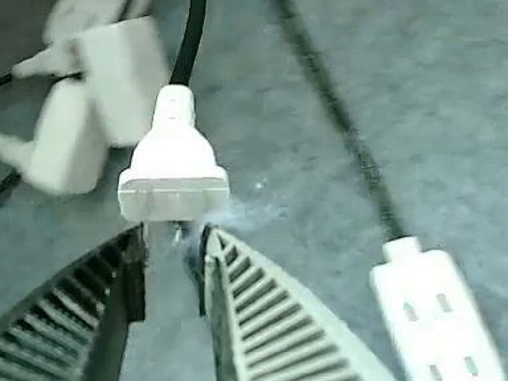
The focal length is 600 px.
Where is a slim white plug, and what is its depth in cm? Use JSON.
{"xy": [450, 359], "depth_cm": 19.8}
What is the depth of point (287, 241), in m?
0.245
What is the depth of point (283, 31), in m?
0.257
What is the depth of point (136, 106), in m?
0.240
